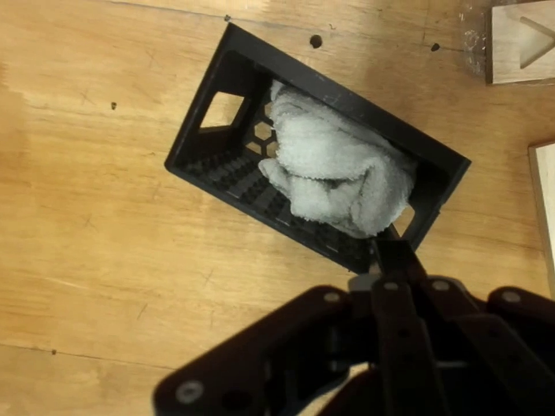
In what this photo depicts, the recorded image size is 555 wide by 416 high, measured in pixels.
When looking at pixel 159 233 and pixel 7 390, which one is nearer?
pixel 159 233

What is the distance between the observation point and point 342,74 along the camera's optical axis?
0.33 metres

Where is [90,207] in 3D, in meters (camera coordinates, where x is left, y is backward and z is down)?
(0.157, -0.374, 0.000)

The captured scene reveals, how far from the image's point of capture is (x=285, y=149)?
24.4 centimetres

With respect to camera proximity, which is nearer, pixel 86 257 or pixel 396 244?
pixel 396 244

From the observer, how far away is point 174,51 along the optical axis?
338mm

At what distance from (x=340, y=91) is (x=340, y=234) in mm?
86

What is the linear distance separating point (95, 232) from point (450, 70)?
0.32m

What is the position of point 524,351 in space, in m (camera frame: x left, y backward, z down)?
(-0.053, -0.087, 0.031)

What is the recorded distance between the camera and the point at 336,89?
202mm

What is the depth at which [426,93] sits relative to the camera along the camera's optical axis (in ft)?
1.05

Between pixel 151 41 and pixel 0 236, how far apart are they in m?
0.21

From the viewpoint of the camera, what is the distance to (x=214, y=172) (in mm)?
246

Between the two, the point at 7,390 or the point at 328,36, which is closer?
the point at 328,36

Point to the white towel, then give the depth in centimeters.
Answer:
(337, 156), 23.5 centimeters

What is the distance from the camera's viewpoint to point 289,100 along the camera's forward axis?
25.0 cm

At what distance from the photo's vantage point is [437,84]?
318 millimetres

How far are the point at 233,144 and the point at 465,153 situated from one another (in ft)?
0.60
